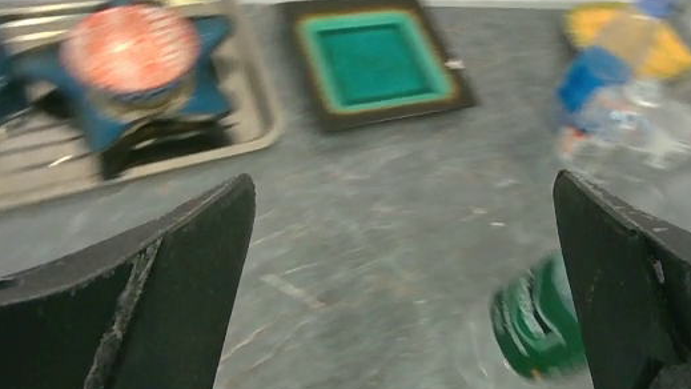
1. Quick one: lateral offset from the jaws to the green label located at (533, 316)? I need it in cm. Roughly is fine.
7 cm to the right
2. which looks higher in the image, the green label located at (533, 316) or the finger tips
The finger tips
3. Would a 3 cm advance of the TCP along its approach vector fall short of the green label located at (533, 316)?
Nope
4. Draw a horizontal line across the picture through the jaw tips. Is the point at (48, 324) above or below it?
Below
